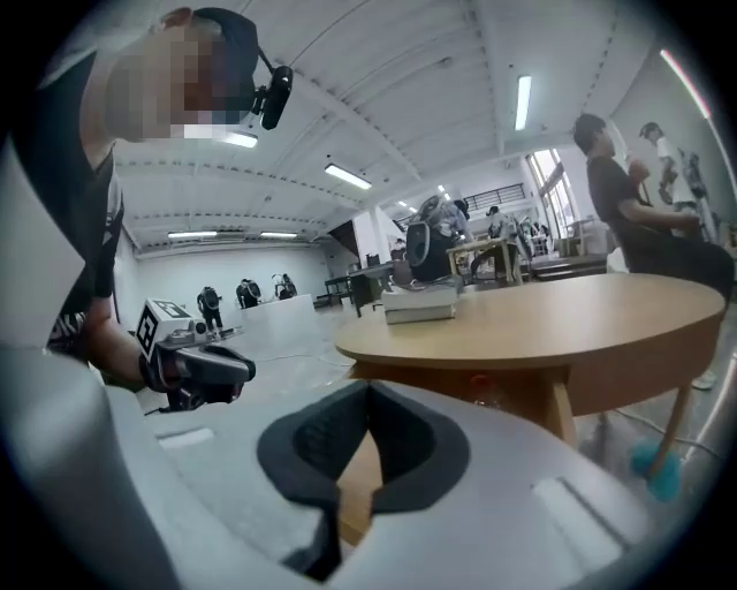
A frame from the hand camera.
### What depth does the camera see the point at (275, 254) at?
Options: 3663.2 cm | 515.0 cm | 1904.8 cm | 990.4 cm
515.0 cm

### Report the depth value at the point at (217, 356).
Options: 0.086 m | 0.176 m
0.176 m

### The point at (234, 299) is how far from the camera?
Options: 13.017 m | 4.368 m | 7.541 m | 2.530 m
4.368 m

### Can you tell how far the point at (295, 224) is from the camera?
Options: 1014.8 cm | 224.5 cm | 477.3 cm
477.3 cm

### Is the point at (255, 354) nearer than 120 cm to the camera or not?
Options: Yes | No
No

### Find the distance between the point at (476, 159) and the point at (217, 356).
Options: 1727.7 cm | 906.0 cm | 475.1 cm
475.1 cm

